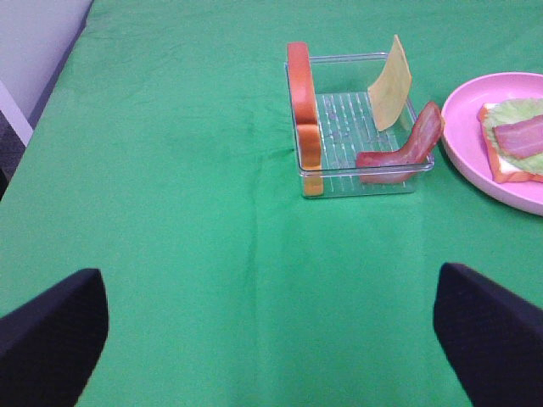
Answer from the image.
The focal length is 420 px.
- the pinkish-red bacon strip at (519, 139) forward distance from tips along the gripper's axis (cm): 33
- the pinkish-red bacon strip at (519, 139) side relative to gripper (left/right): right
